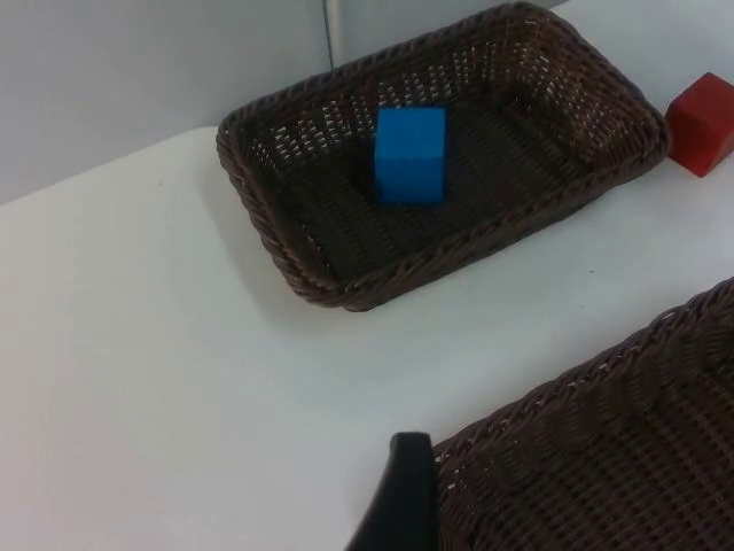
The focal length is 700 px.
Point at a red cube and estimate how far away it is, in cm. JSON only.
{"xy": [700, 117], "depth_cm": 52.8}
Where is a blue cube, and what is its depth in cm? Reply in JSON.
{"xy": [411, 132], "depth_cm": 50.5}
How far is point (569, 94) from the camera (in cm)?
55.6
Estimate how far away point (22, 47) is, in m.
0.490
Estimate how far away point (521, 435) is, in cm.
40.5
